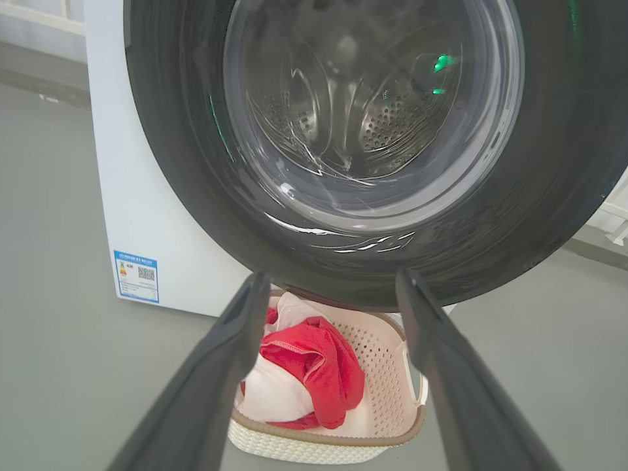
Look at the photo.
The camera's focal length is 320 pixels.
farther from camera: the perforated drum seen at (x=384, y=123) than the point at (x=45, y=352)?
no
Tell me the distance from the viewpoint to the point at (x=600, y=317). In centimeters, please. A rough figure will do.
about 109 centimeters
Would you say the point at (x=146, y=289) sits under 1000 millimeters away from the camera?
yes
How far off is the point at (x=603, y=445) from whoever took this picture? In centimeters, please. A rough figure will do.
about 65 centimeters
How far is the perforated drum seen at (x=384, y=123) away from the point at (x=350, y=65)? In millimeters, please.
about 88 millimeters
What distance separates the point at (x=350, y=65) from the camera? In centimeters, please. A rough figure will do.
about 41 centimeters
